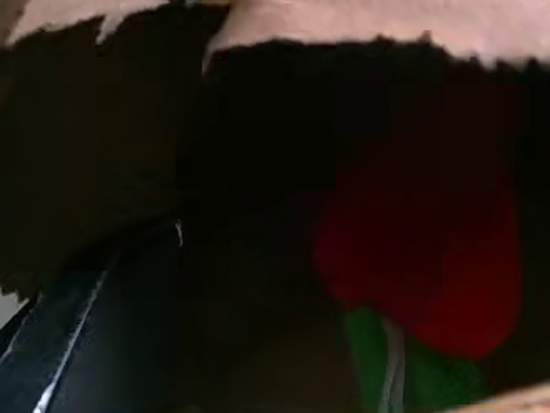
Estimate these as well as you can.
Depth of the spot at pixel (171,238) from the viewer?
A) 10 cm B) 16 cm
A) 10 cm

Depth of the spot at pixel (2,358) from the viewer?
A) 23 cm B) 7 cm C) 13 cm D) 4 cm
B) 7 cm

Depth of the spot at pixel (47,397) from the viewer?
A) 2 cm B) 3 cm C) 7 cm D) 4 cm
C) 7 cm

